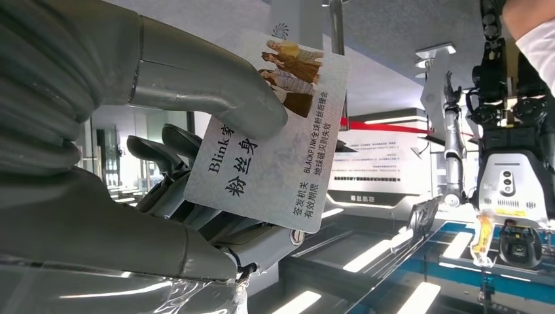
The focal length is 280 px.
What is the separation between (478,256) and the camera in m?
1.59

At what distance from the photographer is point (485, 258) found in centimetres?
157.2
